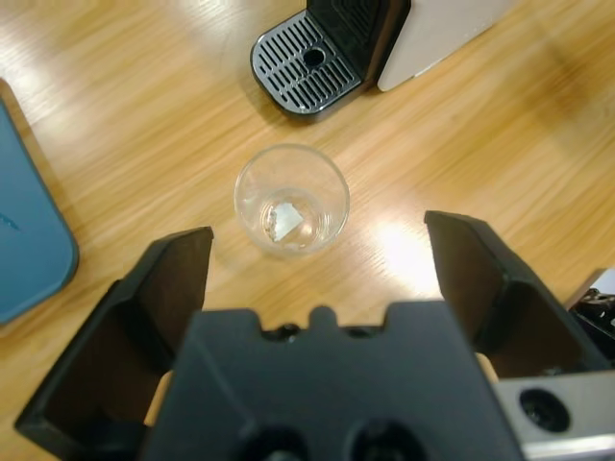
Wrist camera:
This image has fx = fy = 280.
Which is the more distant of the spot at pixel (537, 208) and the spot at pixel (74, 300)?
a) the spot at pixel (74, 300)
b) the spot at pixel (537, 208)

b

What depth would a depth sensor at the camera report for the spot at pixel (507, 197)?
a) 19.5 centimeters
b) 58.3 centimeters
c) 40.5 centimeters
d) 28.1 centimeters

d

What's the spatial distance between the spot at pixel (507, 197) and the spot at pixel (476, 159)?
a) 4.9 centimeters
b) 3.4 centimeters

a

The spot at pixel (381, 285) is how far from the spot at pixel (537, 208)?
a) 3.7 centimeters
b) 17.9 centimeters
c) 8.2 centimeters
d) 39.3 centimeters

b

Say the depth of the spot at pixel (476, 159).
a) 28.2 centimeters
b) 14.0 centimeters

a

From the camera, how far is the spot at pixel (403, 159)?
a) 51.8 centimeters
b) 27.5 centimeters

b

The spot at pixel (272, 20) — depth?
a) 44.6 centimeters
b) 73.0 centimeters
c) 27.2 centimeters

c

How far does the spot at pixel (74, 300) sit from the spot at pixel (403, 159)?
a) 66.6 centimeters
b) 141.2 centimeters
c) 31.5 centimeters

c

